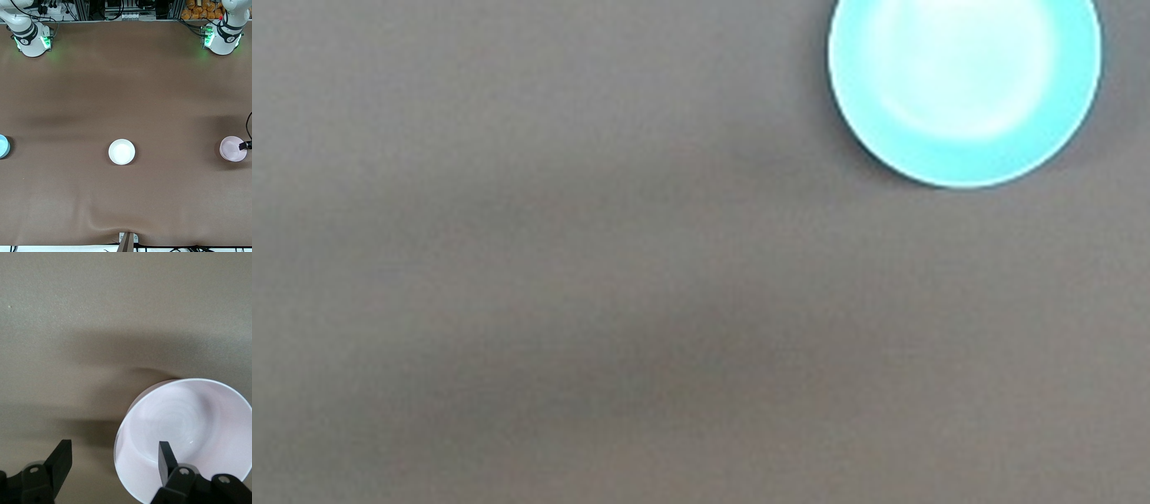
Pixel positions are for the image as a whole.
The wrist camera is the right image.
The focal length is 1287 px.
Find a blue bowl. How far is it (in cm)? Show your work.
Pixel: (966, 58)
Opposite edges: (830, 52), (1102, 52)
Size in the image = 1102 - 830 = 272 px
Real size: about 12.1 cm
Distance = focal length * real size / size in the image = 1287 * 12.1 / 272 = 57.3 cm
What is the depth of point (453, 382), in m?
0.631
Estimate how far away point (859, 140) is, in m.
0.611
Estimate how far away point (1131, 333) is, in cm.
61.8
